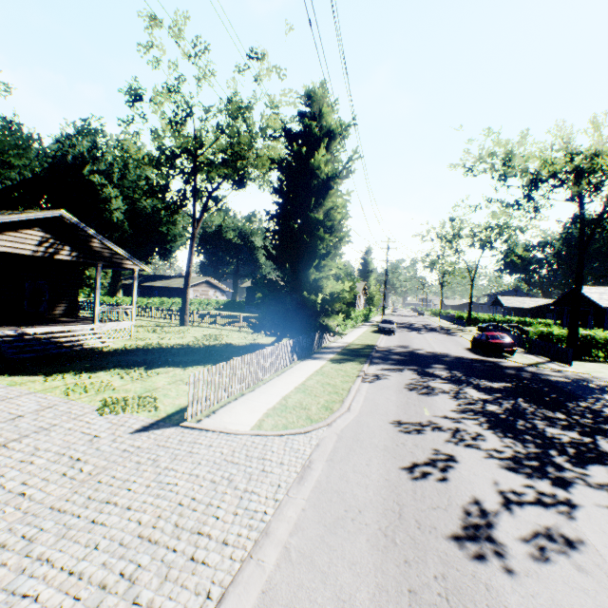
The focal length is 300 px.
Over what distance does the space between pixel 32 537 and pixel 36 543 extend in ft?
0.58

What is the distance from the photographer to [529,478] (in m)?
6.32

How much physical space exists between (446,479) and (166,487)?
5.27 metres

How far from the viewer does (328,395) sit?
10492 mm

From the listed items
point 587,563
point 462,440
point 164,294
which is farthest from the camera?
point 164,294

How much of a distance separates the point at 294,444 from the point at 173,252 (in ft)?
167

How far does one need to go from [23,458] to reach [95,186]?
44556mm

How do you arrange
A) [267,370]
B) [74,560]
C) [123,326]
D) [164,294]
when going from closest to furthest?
[74,560], [267,370], [123,326], [164,294]

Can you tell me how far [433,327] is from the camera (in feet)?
161

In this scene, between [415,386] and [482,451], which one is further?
[415,386]

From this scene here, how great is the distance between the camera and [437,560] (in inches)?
161

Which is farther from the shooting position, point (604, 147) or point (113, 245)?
point (604, 147)

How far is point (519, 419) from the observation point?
384 inches

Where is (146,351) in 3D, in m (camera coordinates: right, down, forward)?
(-8.18, 2.45, 15.81)

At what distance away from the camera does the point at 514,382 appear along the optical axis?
14812 millimetres

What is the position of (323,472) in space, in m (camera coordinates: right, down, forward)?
(0.38, 3.31, 5.97)

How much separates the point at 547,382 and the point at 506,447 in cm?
1043

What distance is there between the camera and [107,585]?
3.39m

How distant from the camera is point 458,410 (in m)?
10.2

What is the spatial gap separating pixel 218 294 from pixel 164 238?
14318 millimetres

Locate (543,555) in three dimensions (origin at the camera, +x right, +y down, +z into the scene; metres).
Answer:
(3.42, 3.58, 4.33)

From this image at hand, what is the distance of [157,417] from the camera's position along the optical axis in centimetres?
802

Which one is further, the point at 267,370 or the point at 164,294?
the point at 164,294
